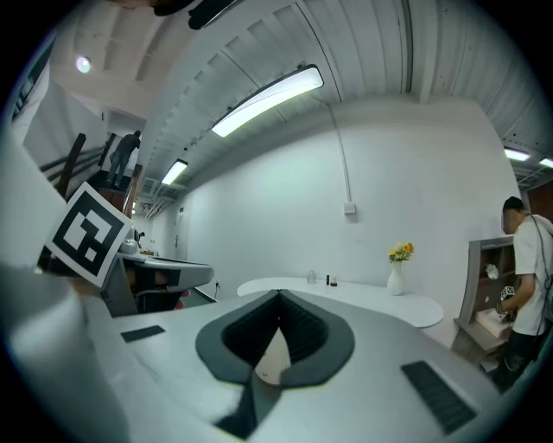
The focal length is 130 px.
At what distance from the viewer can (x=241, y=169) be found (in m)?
1.780

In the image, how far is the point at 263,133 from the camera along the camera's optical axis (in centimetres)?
163.4

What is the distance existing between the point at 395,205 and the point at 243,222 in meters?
1.571

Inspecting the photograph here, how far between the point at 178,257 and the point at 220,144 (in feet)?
9.538

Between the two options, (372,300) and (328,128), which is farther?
(328,128)

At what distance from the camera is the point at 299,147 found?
1.295 m

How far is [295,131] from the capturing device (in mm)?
1352

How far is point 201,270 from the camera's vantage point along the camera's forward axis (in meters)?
0.153

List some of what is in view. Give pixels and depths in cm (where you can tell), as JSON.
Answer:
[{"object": "container", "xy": [312, 278], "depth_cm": 94.3}, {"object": "person", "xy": [524, 281]}]

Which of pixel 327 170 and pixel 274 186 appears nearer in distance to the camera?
pixel 327 170

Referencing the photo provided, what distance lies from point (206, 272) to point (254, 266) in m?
1.361

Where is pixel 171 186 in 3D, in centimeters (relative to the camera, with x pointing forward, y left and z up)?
(271.4, 273.6, 93.0)

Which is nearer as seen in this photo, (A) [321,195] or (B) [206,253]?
(A) [321,195]

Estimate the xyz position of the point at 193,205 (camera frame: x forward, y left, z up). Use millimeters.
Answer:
(2576, 1896, 385)

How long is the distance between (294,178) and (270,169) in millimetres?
363

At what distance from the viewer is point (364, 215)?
35.76 inches

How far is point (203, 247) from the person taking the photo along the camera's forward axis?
6.916 feet

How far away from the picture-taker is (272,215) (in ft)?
4.513
